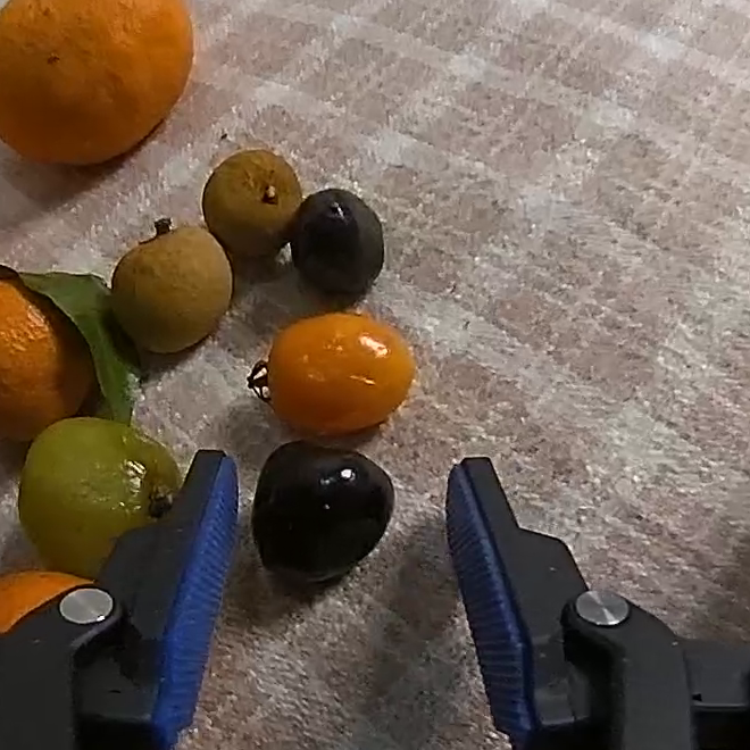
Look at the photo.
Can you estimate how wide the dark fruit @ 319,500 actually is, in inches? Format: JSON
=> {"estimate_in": 0.9}
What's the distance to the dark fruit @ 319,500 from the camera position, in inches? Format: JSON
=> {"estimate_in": 4.5}
